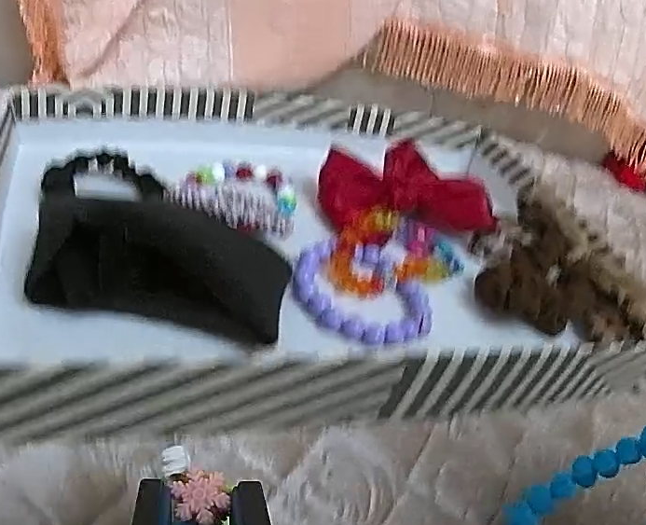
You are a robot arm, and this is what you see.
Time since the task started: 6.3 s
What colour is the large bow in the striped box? Red
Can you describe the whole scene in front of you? A shallow box with a striped rim and a pale inside sits on a light, quilted-looking cover. It holds hair accessories and beaded bracelets, including a bow, a dark fabric item and some fuzzy brown items. A pinkish fringed cloth is behind it, and a string of blue beads lies in front on the right.
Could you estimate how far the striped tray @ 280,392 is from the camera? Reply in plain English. The camera is 174 millimeters from the striped tray @ 280,392.
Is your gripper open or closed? It is partly open, with its two dark fingers apart and a pink flower-shaped piece between them.
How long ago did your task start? 6.3 seconds ago
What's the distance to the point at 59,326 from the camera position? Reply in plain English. About 200 millimeters from the camera.
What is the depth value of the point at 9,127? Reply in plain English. Close to 279 millimeters.
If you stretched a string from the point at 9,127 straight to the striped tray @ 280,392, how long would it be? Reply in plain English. About 222 millimeters apart.
